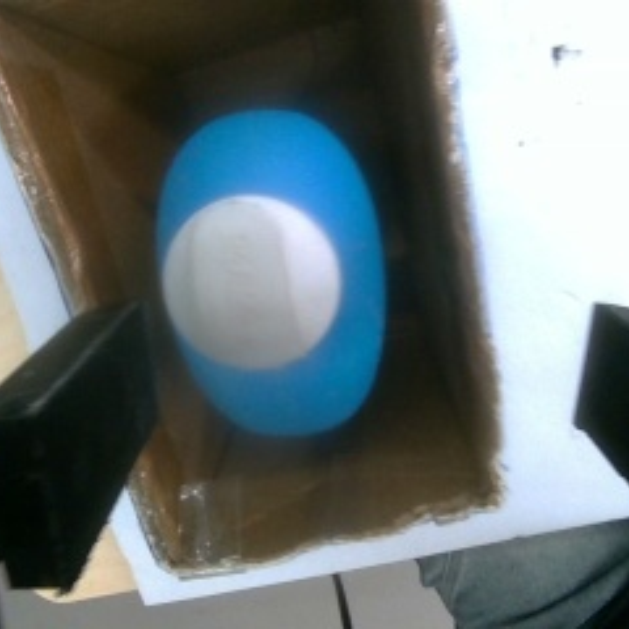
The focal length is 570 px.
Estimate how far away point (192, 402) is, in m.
0.19
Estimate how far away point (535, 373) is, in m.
0.30
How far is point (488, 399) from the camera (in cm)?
13.8
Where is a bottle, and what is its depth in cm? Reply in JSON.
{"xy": [271, 276], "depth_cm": 9.8}
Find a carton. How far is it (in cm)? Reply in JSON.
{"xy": [82, 171], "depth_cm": 15.0}
